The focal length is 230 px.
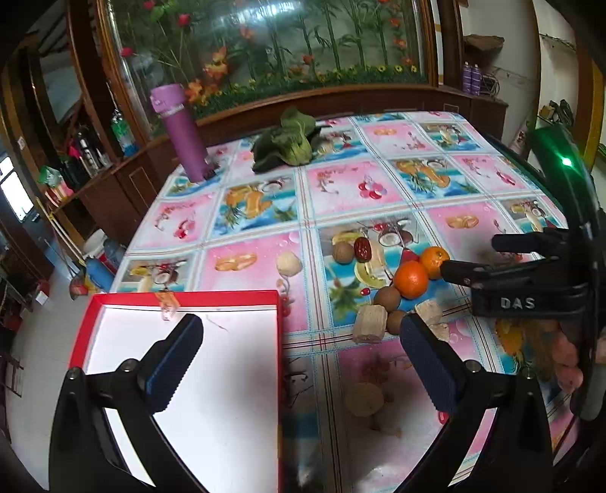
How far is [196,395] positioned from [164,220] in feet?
1.00

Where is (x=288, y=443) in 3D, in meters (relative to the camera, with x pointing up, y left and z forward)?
(-0.143, 0.009, 0.129)

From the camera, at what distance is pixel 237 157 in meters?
0.47

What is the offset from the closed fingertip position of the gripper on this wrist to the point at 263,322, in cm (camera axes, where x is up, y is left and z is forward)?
(-3.0, 3.3, 7.1)

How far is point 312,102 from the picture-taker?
1022 mm

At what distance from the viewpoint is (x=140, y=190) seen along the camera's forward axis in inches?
44.89

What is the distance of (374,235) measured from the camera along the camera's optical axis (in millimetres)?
252

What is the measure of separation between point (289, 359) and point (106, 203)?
5.108 ft

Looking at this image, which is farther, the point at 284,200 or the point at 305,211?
the point at 284,200

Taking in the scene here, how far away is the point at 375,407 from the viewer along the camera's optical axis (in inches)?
4.97

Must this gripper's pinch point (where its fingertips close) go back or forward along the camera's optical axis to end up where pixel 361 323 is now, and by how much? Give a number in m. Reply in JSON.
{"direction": "forward", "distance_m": 0.035}

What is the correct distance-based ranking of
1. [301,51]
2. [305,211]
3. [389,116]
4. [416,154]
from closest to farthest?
[305,211] < [416,154] < [389,116] < [301,51]

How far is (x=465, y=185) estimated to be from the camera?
0.29 m

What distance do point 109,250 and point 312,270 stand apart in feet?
5.05

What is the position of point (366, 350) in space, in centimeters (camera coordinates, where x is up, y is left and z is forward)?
(-8.1, -5.3, 17.2)

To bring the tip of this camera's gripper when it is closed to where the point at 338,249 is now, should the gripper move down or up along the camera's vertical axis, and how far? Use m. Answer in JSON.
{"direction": "up", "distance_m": 0.036}

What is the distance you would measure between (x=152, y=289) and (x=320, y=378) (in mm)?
232

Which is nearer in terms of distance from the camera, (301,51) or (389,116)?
(389,116)

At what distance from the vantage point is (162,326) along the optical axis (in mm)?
207

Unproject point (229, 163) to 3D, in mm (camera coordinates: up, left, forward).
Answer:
(186, 152, 461)

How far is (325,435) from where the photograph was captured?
0.427ft

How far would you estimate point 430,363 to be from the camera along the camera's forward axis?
7.2cm

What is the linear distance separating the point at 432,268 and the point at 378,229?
0.282 ft

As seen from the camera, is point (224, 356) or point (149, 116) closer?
point (224, 356)

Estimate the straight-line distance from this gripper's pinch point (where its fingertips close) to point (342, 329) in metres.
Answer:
0.08

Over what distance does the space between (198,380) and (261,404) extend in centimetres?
6.1

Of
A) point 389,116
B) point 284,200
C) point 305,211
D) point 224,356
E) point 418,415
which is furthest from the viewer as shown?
point 389,116
